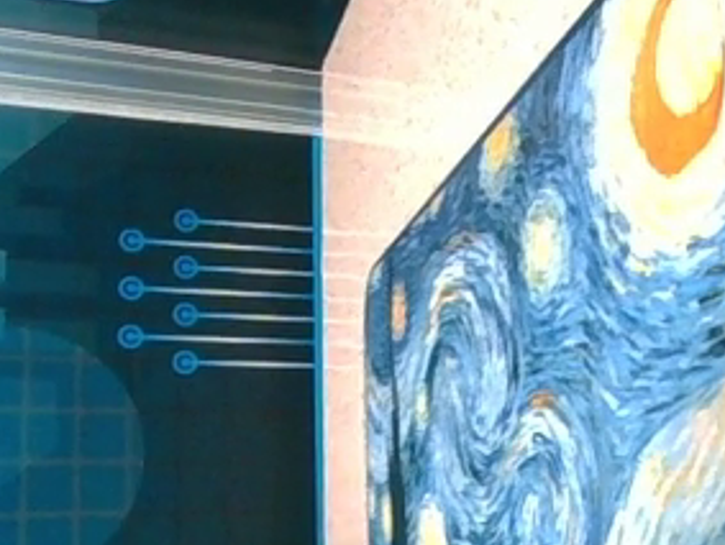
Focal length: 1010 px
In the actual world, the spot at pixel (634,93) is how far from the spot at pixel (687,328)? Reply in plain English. A straight line from the spot at pixel (634,93) to the spot at pixel (687,328) would be 2.7 centimeters long.
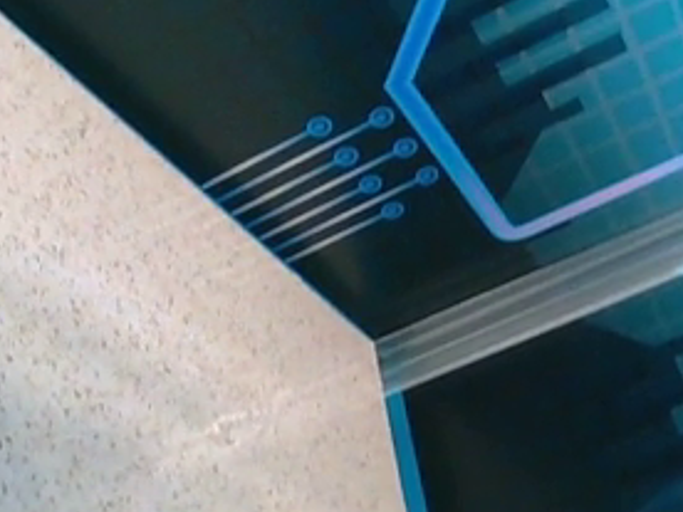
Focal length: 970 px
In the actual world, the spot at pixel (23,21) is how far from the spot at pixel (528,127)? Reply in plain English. A straight line from the spot at pixel (23,21) to the spot at pixel (528,127) would be 34.5 centimeters long.
